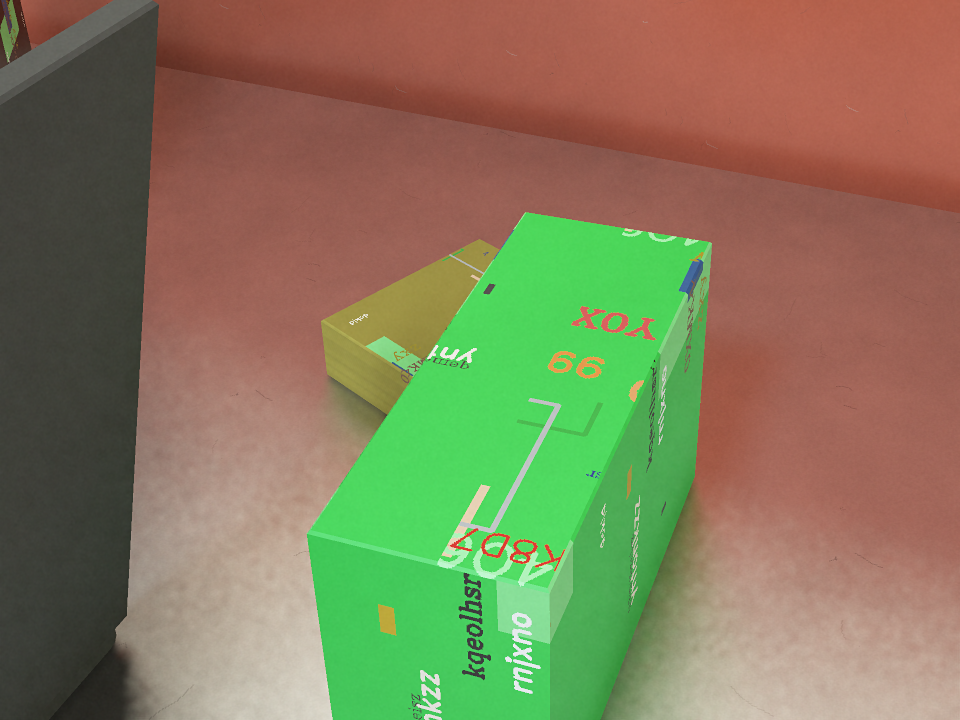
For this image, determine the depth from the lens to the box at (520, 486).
approx. 14.5 inches

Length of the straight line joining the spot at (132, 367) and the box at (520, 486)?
approx. 4.3 inches

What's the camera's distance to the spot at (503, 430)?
approx. 15.2 inches

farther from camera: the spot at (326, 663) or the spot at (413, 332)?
the spot at (413, 332)

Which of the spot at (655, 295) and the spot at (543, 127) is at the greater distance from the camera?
the spot at (543, 127)

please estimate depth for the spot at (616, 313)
approx. 16.9 inches

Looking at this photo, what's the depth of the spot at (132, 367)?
approx. 15.2 inches

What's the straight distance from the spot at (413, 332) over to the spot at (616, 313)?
approx. 5.5 inches

